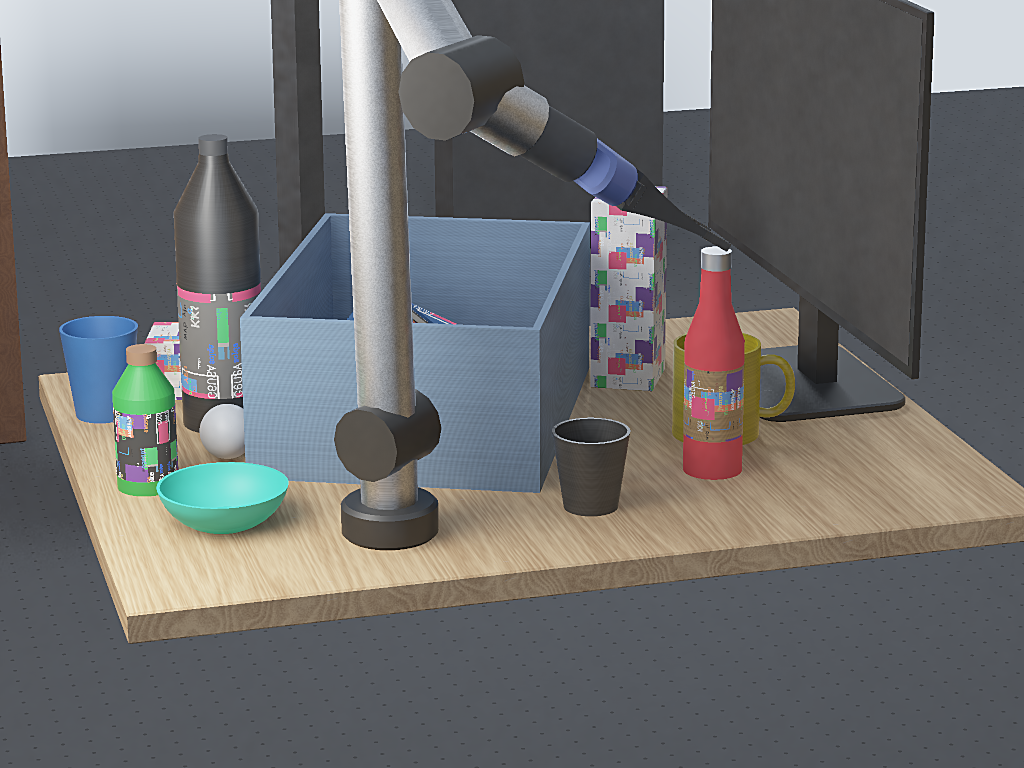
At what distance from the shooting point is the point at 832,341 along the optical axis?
120.02 inches

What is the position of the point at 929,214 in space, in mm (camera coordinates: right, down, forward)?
(1013, -411, 6764)

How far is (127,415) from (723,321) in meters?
0.596

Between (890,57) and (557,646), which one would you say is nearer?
(890,57)

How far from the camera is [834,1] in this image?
9.446ft

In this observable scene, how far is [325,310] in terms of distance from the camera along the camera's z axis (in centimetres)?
312.4

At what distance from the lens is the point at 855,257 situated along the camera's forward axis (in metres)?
2.889

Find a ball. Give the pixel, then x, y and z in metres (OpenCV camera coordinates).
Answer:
[223,431], at (-0.294, 0.048, 2.840)

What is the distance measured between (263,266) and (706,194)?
1.223 m

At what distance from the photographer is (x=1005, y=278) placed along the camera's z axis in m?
6.244

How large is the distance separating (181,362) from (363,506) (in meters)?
0.392

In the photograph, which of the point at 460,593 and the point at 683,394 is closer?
the point at 460,593

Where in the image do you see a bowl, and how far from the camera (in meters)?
(222,495), 2.739 meters

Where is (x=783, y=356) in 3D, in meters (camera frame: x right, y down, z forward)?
(0.307, -0.031, 3.152)

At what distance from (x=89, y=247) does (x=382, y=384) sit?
4039mm

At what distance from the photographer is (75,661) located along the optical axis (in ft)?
14.128

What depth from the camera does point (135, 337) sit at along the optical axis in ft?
9.749

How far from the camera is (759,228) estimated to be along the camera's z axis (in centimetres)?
315.5

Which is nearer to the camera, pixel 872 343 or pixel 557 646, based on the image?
pixel 872 343
